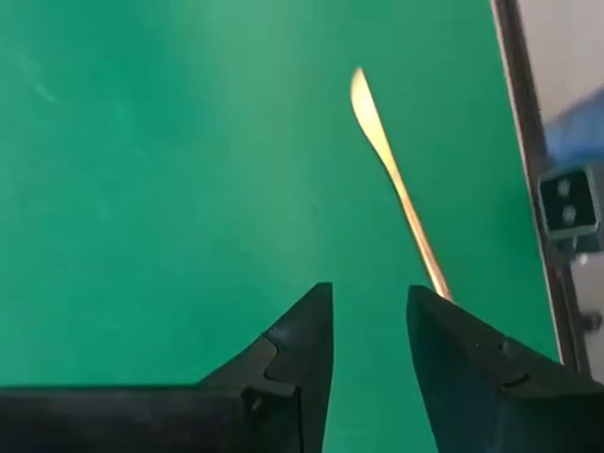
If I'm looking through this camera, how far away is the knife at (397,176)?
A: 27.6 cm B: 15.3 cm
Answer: A
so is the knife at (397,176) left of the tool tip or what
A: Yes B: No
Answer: B
